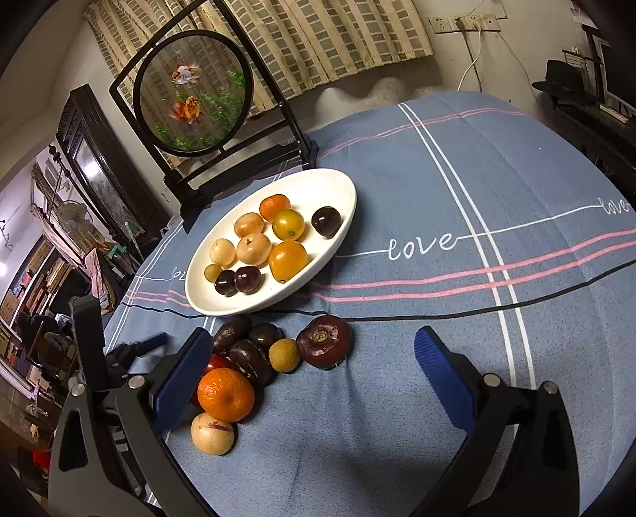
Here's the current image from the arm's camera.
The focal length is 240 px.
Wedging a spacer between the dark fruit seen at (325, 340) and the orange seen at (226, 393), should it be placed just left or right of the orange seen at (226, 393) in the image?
Right.
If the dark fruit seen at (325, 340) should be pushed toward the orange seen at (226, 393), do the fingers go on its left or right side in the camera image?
Right.
